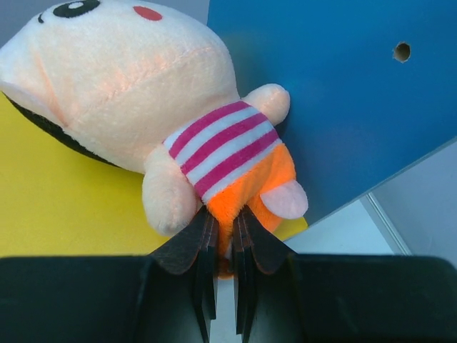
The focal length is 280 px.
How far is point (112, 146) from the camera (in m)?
0.136
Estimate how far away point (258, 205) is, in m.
0.145
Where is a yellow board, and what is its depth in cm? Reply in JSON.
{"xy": [67, 204], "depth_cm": 18.3}
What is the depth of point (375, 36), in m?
0.115
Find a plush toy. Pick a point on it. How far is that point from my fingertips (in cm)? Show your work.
Where the fingertips would meet: at (221, 206), depth ≈ 14.9 cm
Plush toy: at (127, 80), depth ≈ 12.1 cm
Forward = object depth - fingertip depth = 12.1 - 14.9 = -2.8 cm
Right of the fingertips ≈ -4.0 cm
Down from the fingertips ≈ -5.8 cm
Total distance = sqrt(forward^2 + right^2 + down^2) = sqrt((-2.8)^2 + (-4.0)^2 + (-5.8)^2) = 7.6 cm
